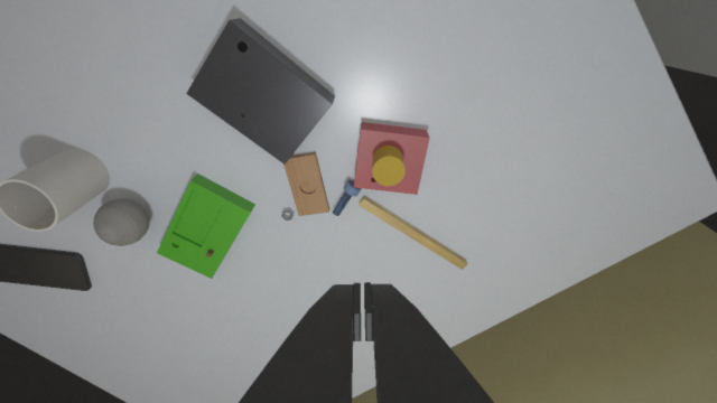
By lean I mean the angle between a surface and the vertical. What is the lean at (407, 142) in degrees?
90
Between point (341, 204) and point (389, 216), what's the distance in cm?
7.1
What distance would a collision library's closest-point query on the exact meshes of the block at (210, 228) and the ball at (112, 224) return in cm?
2.3
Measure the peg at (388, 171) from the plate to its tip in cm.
3.5
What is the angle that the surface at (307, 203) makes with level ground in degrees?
0
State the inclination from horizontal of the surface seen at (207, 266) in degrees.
0
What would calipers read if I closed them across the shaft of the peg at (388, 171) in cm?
3.8
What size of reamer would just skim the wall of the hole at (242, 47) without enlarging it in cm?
1.1
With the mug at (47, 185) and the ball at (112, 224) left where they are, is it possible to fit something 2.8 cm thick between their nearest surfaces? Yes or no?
no
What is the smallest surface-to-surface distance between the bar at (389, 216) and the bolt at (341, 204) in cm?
1.1
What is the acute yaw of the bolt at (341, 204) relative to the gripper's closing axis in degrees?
59
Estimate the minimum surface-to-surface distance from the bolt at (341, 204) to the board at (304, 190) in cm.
0.5
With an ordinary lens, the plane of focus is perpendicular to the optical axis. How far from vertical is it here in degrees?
61
